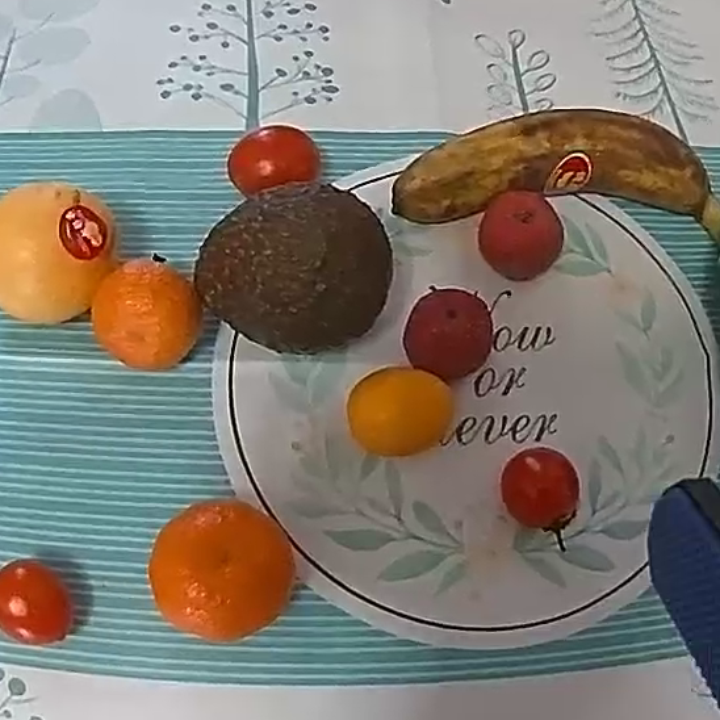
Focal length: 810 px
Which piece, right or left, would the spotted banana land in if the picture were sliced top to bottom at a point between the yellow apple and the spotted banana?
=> Right.
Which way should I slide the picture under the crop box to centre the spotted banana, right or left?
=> Left.
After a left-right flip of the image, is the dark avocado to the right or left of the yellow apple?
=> Left.
